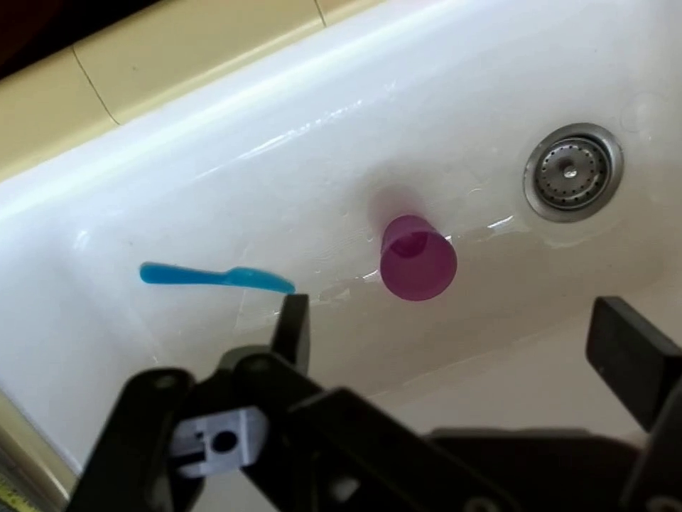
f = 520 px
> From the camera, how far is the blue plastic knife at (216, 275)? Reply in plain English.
I'd say 0.598 metres.
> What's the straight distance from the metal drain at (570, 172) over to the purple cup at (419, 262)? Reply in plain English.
Looks like 0.198 metres.
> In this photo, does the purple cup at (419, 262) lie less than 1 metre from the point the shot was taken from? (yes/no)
Yes.
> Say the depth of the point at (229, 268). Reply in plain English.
0.597 metres.
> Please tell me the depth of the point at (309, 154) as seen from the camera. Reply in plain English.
0.549 metres.
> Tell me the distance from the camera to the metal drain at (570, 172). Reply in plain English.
Roughly 0.583 metres from the viewpoint.
